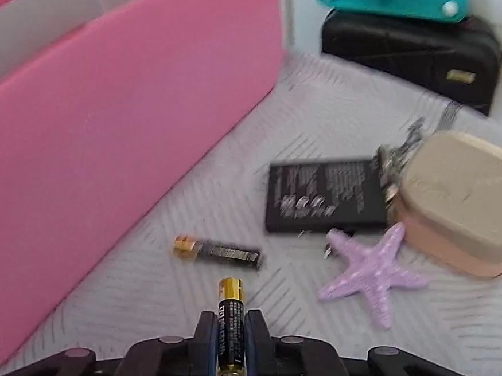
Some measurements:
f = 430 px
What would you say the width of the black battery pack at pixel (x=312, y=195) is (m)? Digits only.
0.061
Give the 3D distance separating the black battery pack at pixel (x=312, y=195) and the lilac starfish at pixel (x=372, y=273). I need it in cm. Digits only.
5.5
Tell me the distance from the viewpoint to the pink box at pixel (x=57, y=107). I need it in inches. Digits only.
6.2
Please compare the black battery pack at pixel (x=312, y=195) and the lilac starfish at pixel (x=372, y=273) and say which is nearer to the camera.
lilac starfish
